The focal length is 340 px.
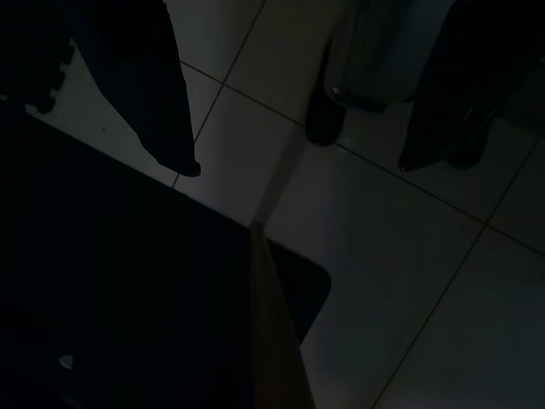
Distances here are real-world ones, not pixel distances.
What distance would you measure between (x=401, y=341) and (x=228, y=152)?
528 millimetres

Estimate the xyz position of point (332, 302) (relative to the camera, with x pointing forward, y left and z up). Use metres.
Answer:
(0.693, -0.125, -0.191)

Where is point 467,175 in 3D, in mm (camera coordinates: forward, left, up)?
(637, -373, 65)

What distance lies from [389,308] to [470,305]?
0.524 ft

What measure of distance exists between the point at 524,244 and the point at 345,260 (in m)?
0.34

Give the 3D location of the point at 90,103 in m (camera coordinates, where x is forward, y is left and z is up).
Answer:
(0.678, 0.366, 0.214)

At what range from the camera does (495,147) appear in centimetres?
62.6

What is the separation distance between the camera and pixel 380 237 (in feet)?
2.19

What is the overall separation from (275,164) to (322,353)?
410 millimetres

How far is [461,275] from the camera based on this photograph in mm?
664

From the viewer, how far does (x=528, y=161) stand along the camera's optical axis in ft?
2.04

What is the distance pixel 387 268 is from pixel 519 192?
0.28 meters

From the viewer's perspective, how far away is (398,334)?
695 mm

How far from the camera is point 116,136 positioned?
0.68 meters

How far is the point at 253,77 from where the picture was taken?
64.8 centimetres

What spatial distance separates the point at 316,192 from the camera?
665 millimetres

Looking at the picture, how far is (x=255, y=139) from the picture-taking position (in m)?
0.66

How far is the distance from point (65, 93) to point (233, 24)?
0.37 m
